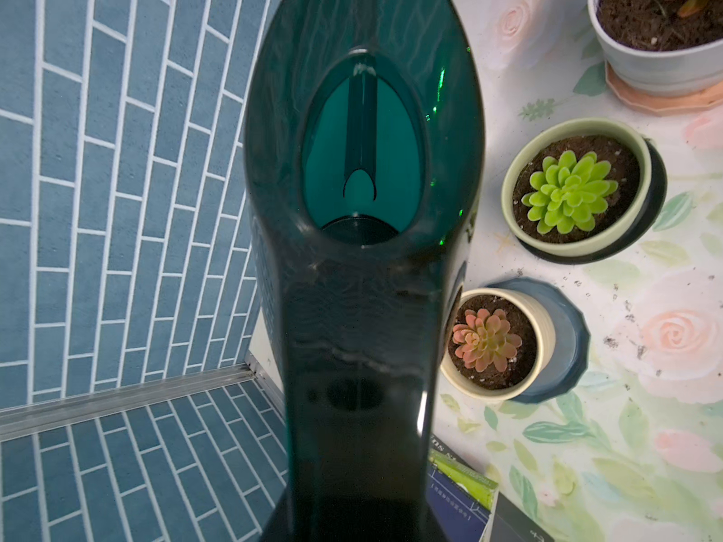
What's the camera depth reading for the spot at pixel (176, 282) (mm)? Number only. 549
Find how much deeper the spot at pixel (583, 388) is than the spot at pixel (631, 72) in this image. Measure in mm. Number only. 73
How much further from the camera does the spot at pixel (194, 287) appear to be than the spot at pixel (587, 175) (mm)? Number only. 315
